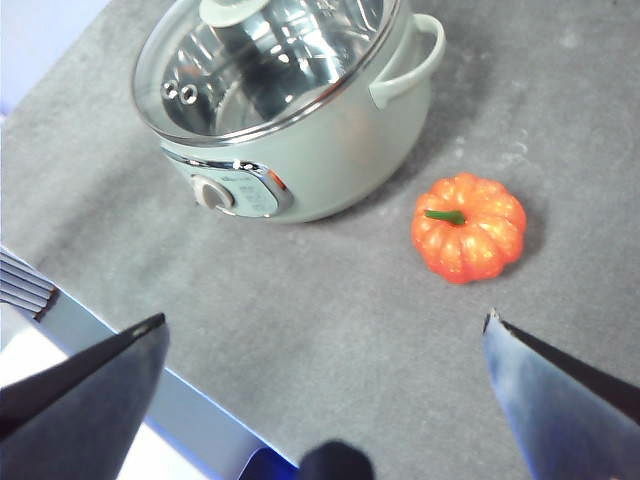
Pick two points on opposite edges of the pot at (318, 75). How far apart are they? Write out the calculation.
Actual size ≈ 24.8 cm
Edges: (139, 111), (427, 111)
Apparent size = 427 - 139 = 288 px
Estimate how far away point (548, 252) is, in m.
0.341
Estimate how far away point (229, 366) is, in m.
0.389
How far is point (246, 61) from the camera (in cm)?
47.4
